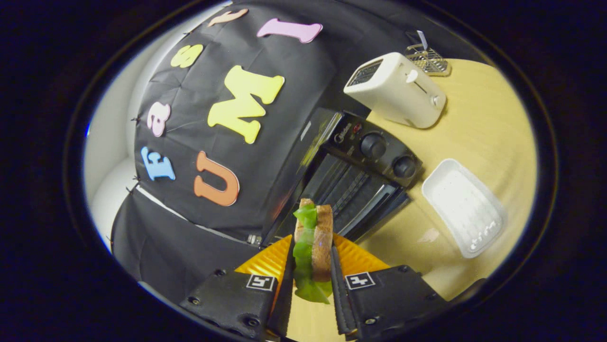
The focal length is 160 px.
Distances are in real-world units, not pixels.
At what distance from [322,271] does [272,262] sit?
0.127ft

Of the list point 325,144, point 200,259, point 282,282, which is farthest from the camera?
point 200,259

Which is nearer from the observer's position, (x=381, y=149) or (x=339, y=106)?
(x=381, y=149)

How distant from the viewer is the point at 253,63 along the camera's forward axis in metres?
0.462

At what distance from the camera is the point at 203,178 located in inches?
29.98

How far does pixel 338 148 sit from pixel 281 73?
21.80 inches

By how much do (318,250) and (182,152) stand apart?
0.953 meters

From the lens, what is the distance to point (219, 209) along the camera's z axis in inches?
34.14

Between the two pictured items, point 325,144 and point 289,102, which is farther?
point 289,102

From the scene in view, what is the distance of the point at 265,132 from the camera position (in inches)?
24.98

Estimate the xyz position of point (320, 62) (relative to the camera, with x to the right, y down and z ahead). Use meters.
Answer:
(0.061, -0.508, 0.453)

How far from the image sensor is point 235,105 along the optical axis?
0.572 meters

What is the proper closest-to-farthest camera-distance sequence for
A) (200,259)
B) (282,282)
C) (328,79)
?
1. (282,282)
2. (328,79)
3. (200,259)

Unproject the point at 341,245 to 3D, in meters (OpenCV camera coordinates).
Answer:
(0.030, 0.066, 0.111)

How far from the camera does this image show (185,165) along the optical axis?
2.335ft

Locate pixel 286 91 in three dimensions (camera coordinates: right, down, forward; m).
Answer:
(-0.076, -0.383, 0.537)

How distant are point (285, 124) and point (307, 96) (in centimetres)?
16.6

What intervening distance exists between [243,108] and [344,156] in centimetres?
59.8

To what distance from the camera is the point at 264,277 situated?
2.53 inches

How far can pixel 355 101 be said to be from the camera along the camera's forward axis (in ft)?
1.758

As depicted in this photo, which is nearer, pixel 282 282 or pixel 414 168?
pixel 282 282

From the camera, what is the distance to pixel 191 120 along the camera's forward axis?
1.935 feet

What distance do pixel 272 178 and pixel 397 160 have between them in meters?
0.633
